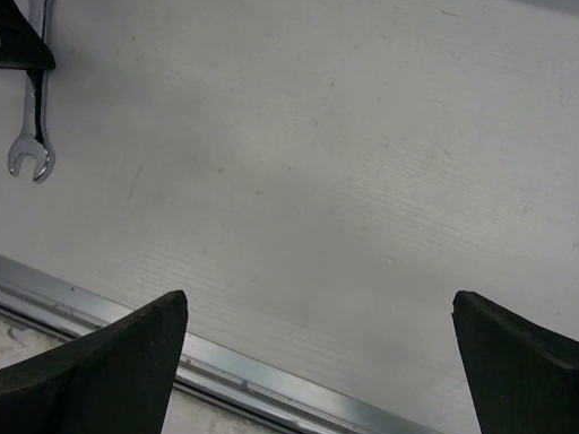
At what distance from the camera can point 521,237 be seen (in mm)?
279

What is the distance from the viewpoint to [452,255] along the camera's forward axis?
0.938 ft

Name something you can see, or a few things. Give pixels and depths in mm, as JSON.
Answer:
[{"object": "metal rail", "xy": [295, 385], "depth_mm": 294}, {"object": "held wrench", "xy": [34, 114], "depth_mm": 348}]

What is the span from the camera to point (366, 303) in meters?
0.292

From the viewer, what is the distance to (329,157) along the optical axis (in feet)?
1.010

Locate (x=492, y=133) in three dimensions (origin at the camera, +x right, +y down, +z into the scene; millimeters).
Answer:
(136, -56, 291)

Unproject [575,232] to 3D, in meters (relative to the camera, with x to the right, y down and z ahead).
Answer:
(0.185, 0.010, 0.274)

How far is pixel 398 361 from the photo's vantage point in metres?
0.284

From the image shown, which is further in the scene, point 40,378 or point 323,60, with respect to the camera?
point 323,60

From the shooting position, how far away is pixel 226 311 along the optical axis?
1.009 feet

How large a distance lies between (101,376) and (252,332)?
0.698 feet

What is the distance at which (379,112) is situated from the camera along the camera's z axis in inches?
12.03

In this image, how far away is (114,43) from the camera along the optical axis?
345 mm

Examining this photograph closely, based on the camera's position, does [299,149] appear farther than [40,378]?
Yes

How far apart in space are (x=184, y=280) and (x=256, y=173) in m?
0.090

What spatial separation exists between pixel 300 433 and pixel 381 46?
0.887 feet

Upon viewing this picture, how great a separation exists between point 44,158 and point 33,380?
0.998ft

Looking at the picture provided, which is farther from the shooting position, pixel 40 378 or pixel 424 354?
pixel 424 354
